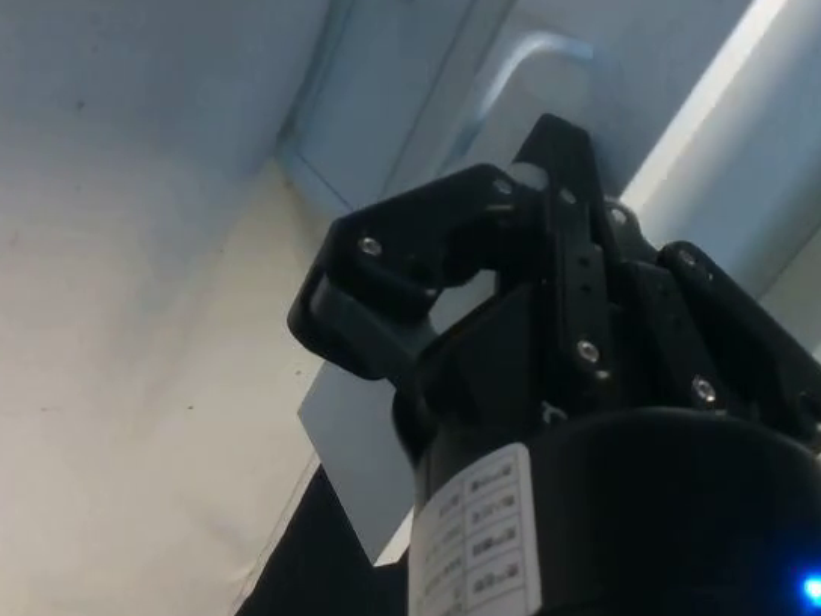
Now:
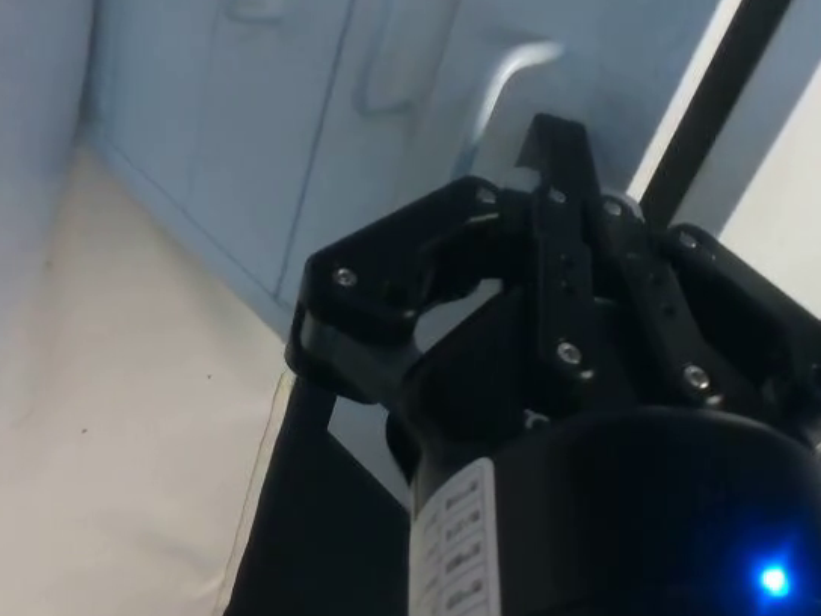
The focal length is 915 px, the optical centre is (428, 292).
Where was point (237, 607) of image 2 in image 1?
[257, 598]
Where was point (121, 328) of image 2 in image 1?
[249, 319]
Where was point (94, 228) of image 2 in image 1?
[258, 228]
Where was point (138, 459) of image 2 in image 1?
[223, 441]
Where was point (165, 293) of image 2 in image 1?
[290, 293]
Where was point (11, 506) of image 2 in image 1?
[115, 469]
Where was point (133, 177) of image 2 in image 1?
[319, 190]
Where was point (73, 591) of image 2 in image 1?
[136, 557]
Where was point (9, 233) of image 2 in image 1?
[196, 223]
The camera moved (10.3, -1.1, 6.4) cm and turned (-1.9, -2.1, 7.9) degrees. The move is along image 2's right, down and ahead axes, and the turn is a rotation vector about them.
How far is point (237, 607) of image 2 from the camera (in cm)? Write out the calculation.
In image 1: (257, 598)
Lens distortion: small
Corrected for the turn = (257, 598) rotated by (1.9, 2.1, -7.9) degrees = (334, 581)
Parallax in x = 334 - 237 = 97 px
Pixels from centre = 334 - 428 = -94 px
Depth = (focal length × move right - pixels from centre × move ahead) / parallax = (915 × 10.3 - (-94) × 6.4) / 97 = (9424.5 - (-601.6)) / 97 = 10026.1 / 97 = 103.4 cm
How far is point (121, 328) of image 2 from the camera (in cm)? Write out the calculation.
In image 1: (249, 319)
Lens distortion: small
Corrected for the turn = (249, 319) rotated by (1.9, 2.1, -7.9) degrees = (287, 311)
Parallax in x = 287 - 121 = 166 px
Pixels from centre = 287 - 428 = -141 px
Depth = (focal length × move right - pixels from centre × move ahead) / parallax = (915 × 10.3 - (-141) × 6.4) / 166 = (9424.5 - (-902.4)) / 166 = 10326.9 / 166 = 62.2 cm
